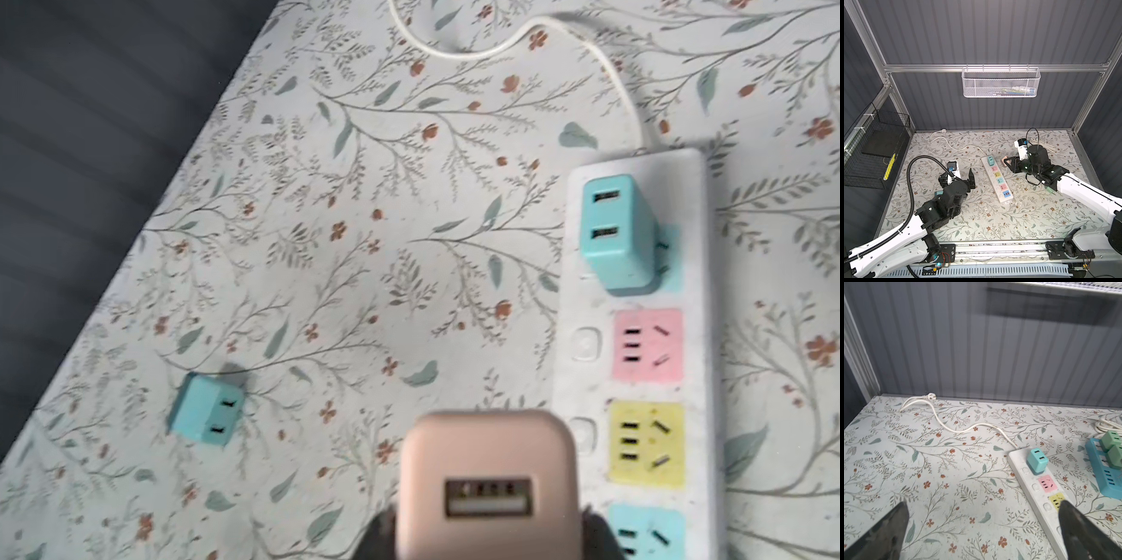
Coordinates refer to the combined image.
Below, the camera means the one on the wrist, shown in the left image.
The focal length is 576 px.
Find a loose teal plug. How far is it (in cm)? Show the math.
Position in the image: (207, 407)
Edges: (177, 398), (236, 421)
Apparent size = √((236 − 177)² + (421 − 398)²) = 63 px
Physical size ≈ 4.6 cm
Depth = focal length × physical size / apparent size = 576 × 4.6 / 63 = 42.1 cm
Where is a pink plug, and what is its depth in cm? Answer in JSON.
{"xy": [490, 543], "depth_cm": 7.7}
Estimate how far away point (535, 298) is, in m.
0.35
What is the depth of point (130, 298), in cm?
57.5
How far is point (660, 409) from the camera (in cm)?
26.2
